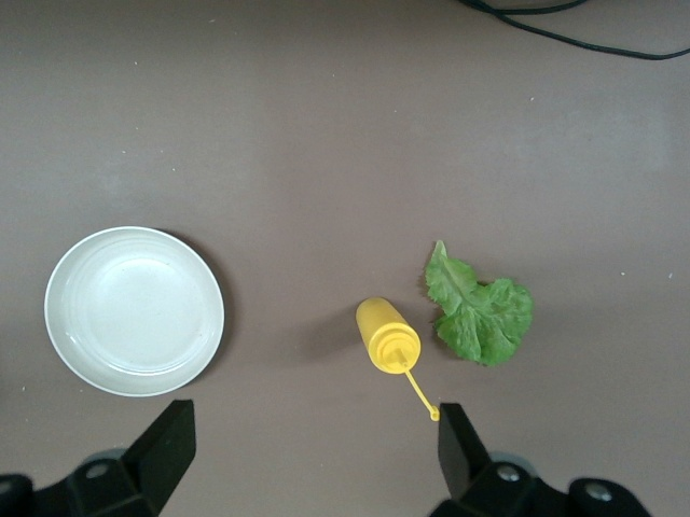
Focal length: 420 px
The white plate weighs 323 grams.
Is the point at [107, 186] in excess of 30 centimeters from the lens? Yes
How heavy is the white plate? The white plate weighs 323 grams.
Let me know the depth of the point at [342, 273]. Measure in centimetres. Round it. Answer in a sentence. The camera sees the point at [342, 273] at a depth of 50 centimeters.
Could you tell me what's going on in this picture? A white plate, a yellow squeeze bottle and a green leaf are laid out on a plain greyish-brown surface. Two black gripper fingers reach in from the bottom edge, and a dark cable runs across the top right corner.
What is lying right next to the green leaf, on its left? A yellow squeeze bottle
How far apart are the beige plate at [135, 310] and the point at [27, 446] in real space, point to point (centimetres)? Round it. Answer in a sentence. A straight line from the beige plate at [135, 310] to the point at [27, 446] would be 22 centimeters long.
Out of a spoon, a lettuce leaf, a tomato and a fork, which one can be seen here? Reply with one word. Lettuce
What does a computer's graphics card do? It processes and produces the images that are shown on the screen.
